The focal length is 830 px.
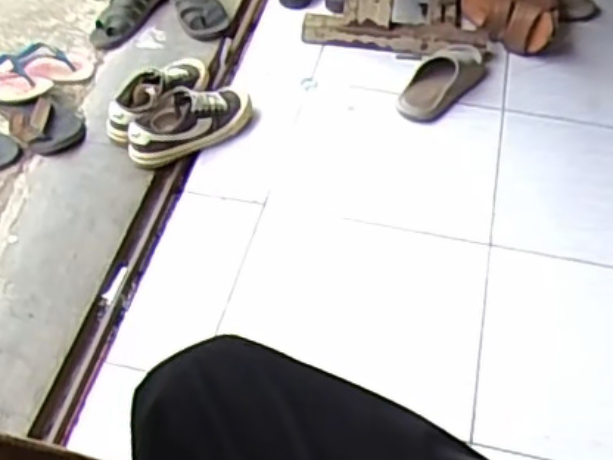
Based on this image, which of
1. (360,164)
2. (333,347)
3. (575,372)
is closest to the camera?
(575,372)

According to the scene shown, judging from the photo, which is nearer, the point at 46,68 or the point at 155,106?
the point at 155,106

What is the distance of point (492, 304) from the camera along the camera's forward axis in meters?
1.322

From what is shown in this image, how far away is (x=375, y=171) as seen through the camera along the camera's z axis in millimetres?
1494

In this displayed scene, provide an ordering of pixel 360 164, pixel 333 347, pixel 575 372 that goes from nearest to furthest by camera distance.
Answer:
pixel 575 372 → pixel 333 347 → pixel 360 164

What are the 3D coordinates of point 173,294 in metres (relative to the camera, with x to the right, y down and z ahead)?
(-0.211, 0.101, 1.298)

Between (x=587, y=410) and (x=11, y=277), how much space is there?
2.884ft

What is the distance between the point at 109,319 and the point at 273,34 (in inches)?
28.25

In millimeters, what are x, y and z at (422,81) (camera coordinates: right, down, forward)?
(225, -289, 1649)

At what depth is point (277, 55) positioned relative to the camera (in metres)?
1.654

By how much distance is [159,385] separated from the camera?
535mm

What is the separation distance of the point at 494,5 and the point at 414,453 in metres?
1.392

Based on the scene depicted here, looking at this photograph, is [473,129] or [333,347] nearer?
[333,347]

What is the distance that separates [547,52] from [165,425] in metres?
1.489

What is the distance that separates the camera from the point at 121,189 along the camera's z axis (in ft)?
4.591

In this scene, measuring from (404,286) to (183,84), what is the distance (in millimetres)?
539

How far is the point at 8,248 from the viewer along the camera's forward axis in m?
1.311

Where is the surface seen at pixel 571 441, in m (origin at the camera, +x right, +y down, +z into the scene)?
(0.366, 0.293, 1.158)

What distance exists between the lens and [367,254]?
4.626ft

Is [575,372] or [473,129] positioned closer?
[575,372]

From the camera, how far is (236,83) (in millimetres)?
1588

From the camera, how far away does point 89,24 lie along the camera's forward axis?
1.723 m

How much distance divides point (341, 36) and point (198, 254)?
602mm
